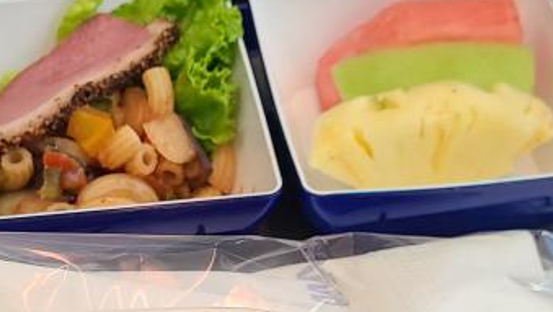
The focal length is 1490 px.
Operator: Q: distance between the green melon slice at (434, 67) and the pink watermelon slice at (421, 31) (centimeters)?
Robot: 1.3
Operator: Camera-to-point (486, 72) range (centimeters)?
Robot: 37.1
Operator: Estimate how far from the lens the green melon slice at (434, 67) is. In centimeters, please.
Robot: 37.2
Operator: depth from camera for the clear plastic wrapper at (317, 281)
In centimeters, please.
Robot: 32.5
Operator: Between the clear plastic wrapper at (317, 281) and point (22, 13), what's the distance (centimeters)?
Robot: 11.6
